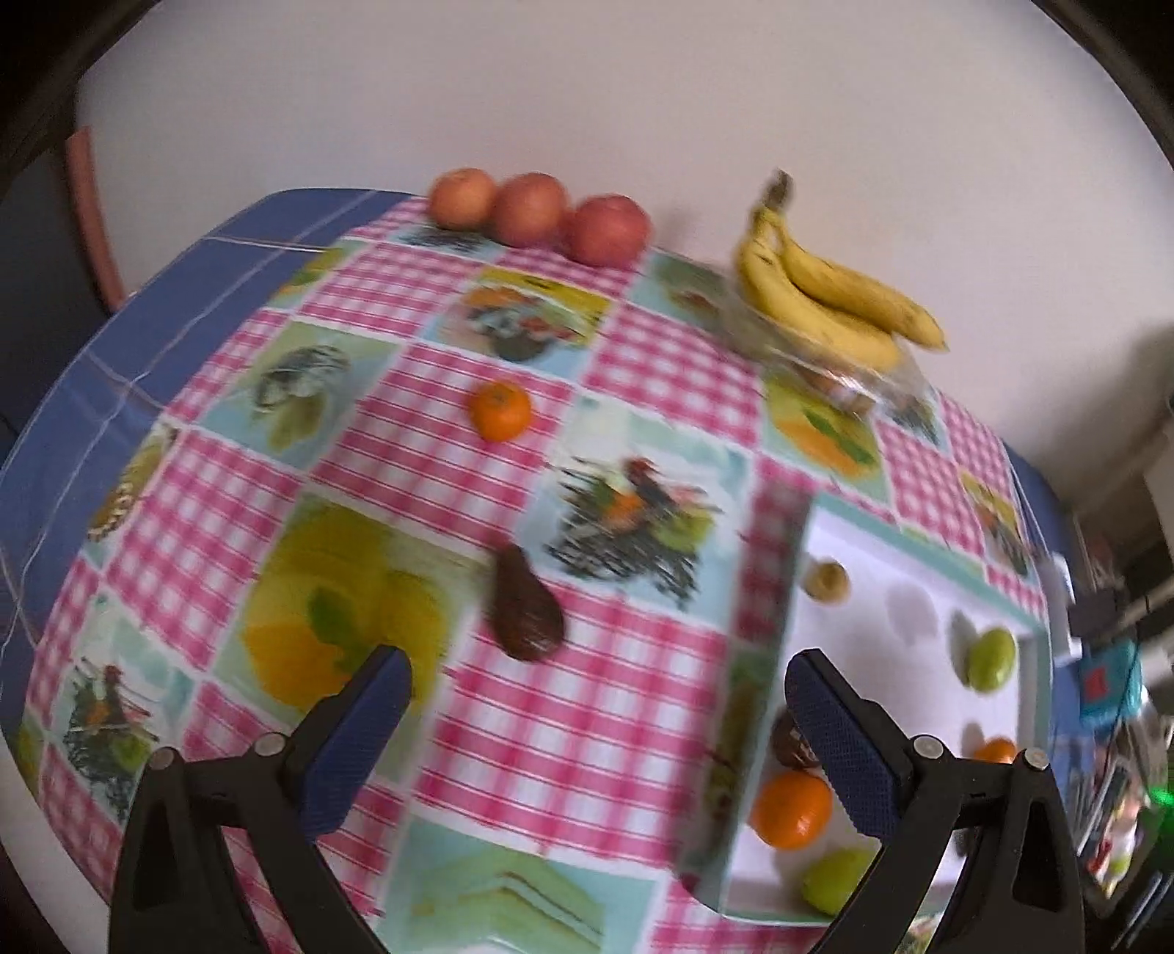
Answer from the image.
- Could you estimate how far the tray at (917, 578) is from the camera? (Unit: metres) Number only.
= 0.254
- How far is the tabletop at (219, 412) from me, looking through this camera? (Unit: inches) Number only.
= 8.7
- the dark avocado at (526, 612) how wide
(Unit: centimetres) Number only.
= 3.1
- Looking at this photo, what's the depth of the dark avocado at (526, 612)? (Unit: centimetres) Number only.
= 17.9
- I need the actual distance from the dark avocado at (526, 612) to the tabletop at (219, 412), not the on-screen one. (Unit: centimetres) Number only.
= 25.7
